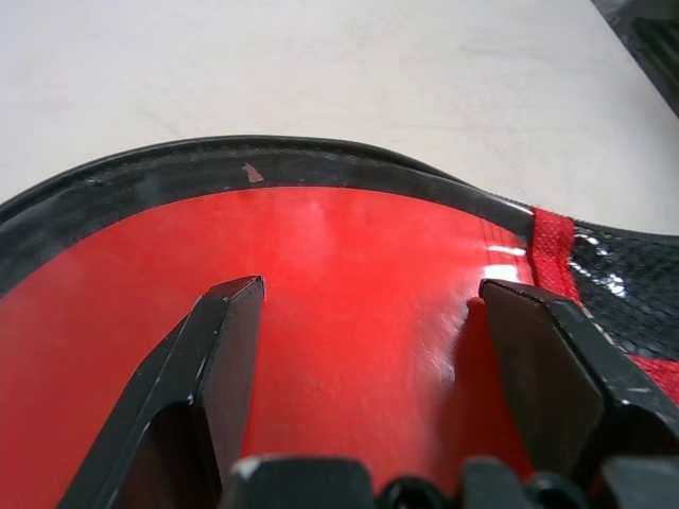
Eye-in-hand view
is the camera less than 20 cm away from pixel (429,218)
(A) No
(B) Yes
B
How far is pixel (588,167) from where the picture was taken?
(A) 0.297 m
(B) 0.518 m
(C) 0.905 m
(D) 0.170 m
D
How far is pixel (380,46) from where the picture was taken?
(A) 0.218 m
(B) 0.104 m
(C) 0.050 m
A
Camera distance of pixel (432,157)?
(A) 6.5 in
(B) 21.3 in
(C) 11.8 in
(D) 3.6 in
A
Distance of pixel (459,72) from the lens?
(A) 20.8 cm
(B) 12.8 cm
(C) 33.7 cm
A
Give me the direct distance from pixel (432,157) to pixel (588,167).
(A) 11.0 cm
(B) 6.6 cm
B
